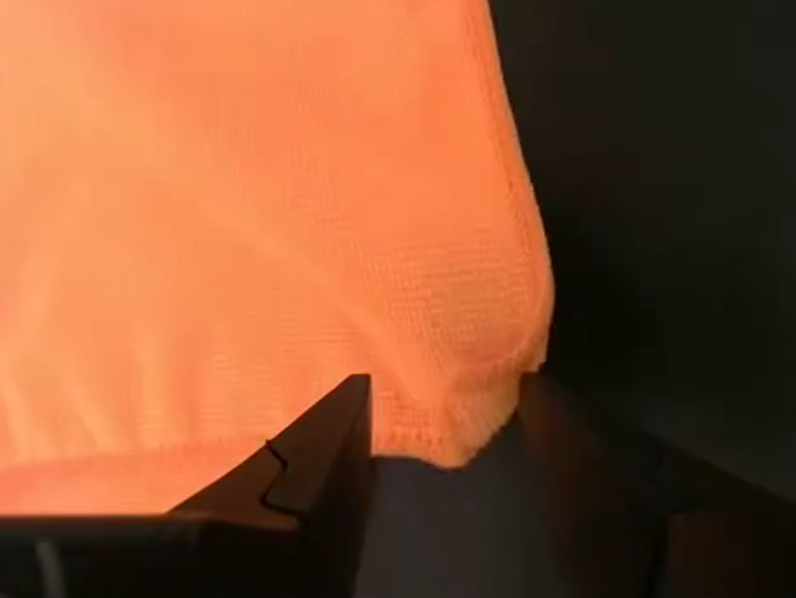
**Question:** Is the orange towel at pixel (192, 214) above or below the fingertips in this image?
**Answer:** above

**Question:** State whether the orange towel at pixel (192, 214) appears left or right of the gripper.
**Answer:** left

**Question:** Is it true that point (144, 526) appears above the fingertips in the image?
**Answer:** no

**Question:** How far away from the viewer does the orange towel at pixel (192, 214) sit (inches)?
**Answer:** 5.6in

